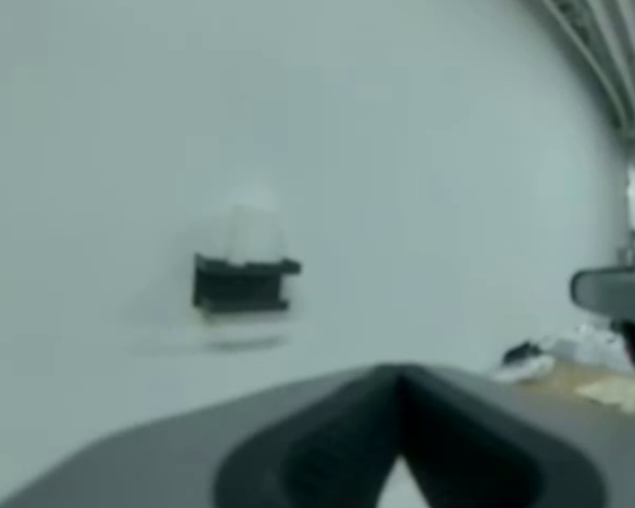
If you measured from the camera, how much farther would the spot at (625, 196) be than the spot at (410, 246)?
198.7 cm

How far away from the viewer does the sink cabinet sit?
The camera can't see the sink cabinet from here.

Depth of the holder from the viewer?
62.9 cm

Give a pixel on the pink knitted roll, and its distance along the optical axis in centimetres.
I can't find the pink knitted roll in this picture.

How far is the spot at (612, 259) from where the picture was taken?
245.6 cm

